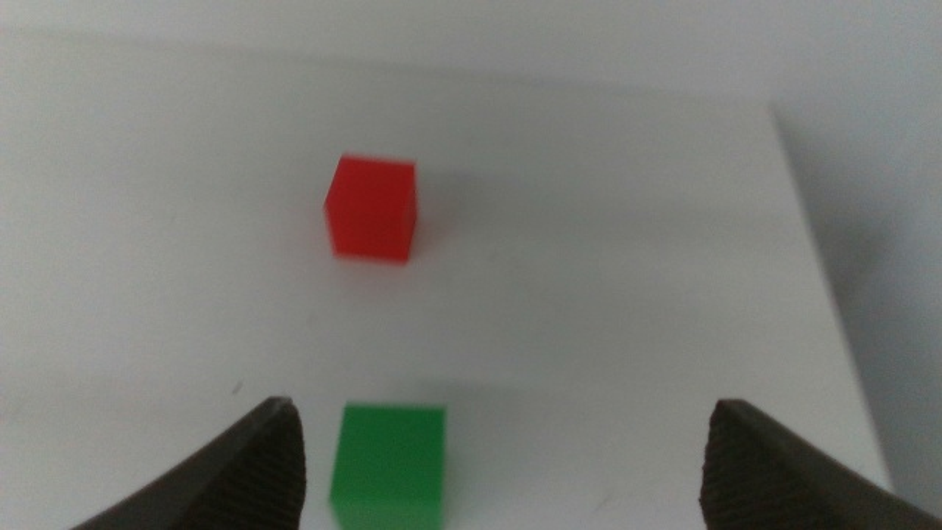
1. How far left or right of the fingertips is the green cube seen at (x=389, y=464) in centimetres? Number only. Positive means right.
-4.4
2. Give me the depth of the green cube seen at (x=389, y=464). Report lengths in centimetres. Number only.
30.0
